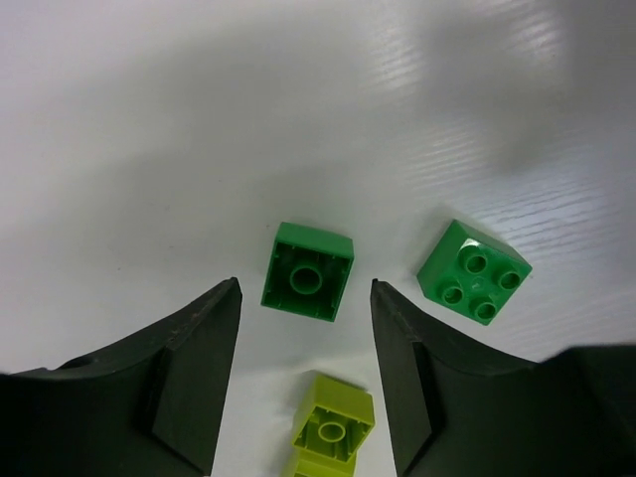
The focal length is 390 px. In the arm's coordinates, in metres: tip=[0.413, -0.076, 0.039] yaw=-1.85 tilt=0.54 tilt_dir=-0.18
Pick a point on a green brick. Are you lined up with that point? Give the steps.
Green brick: pixel (473, 272)
Where the gripper would land: (306, 275)
Offset right in the image ≈ 0.066 m
Offset up in the image ≈ 0.003 m
Image right, in the arm's axes = (cos(yaw), sin(yaw)) = (cos(-1.85), sin(-1.85)) = (-0.276, -0.961)
Image up, in the arm's axes = (-sin(yaw), cos(yaw)) = (0.961, -0.276)
Move = offset right × image right + offset up × image up = 0.066 × (-0.276, -0.961) + 0.003 × (0.961, -0.276) = (-0.015, -0.064) m
New position = tip + move = (0.413, -0.076) + (-0.015, -0.064) = (0.398, -0.140) m
Distance to move = √((-0.015)² + (-0.064)²) = 0.066 m
Lined up (within 0.02 m)? 0.066 ≥ 0.02, so no
